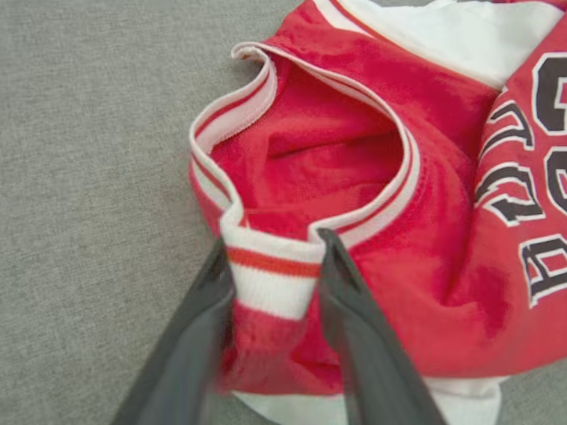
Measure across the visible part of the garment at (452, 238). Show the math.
Physical size ≈ 21.1 cm
Opposite edges: (297, 7), (538, 366)
Apparent size = √((538 − 297)² + (366 − 7)²) = 432 px
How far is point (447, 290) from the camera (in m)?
0.13
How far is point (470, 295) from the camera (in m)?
0.12
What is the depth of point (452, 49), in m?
0.20
